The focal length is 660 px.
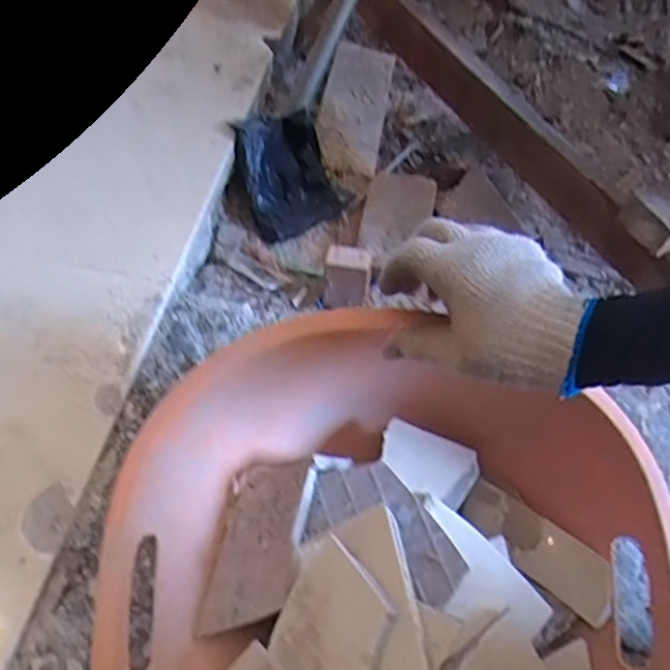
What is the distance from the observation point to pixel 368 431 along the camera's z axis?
0.593 metres

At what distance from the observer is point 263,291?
2.714ft

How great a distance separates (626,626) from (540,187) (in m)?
0.487

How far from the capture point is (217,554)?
525 mm

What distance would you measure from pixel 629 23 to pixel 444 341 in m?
1.161

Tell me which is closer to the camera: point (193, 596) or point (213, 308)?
point (193, 596)

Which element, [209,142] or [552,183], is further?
[209,142]

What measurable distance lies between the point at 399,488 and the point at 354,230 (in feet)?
1.433

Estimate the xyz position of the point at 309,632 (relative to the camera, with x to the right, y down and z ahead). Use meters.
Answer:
(-0.017, 0.204, 0.451)

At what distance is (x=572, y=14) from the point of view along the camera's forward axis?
129.6 cm

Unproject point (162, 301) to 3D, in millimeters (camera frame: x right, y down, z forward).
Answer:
(-185, -36, 708)

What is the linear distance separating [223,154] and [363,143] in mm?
244

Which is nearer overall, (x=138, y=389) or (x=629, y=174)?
(x=138, y=389)

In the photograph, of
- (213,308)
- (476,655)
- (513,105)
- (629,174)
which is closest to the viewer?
(476,655)

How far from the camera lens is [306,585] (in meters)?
0.467

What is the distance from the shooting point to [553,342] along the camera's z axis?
1.351 ft

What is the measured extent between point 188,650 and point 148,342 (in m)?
0.308

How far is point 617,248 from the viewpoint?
0.725 meters

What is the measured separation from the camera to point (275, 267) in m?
0.838

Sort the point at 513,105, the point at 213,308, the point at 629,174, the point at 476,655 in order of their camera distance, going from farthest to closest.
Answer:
the point at 629,174 → the point at 513,105 → the point at 213,308 → the point at 476,655

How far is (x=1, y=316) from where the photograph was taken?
2.230 ft

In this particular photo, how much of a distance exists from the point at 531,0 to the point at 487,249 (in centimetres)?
109.9

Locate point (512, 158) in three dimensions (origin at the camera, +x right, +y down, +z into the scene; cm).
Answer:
(22.3, -22.2, 82.9)
